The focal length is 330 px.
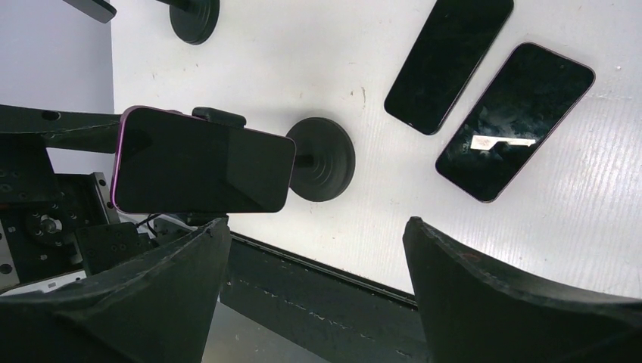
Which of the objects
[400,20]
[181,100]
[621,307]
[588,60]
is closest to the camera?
[621,307]

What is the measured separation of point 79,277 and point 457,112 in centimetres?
35.9

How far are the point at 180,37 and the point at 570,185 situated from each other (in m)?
0.589

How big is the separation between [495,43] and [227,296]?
544 mm

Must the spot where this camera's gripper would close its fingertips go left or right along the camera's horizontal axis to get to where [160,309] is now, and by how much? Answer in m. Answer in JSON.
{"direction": "left", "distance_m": 0.040}

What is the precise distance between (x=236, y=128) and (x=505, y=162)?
25.4 cm

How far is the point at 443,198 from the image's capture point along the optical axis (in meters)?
0.360

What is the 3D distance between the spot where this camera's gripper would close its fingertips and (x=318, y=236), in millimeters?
315

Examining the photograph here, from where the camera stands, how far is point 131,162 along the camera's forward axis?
20.3 centimetres

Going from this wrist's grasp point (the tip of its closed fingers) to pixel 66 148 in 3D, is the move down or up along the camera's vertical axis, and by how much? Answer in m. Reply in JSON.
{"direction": "up", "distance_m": 0.043}

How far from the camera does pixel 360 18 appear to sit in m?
0.386

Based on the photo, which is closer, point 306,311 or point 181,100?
point 306,311

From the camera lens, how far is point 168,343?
8.7cm

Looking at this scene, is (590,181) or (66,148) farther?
(590,181)

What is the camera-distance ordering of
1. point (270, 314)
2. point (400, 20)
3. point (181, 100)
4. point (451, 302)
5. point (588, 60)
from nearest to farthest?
1. point (451, 302)
2. point (588, 60)
3. point (400, 20)
4. point (270, 314)
5. point (181, 100)

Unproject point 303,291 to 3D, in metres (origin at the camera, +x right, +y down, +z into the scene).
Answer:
(-0.025, 0.158, 0.482)

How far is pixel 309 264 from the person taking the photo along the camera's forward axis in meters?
0.474

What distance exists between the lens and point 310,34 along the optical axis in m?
0.426

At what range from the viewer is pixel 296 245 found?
1.587ft

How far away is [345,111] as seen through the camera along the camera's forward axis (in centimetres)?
41.2

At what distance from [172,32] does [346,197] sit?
44.4 cm

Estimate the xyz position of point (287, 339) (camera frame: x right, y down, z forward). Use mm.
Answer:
(-53, 244, 514)

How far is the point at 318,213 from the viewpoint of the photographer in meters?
0.455

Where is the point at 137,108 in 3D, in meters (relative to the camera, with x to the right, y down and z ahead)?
(-0.114, -0.047, 0.202)

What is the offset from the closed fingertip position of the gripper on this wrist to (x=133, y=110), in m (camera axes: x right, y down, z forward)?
(-0.114, -0.064, 0.051)

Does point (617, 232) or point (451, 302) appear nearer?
point (451, 302)

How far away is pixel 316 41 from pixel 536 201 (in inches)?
12.37
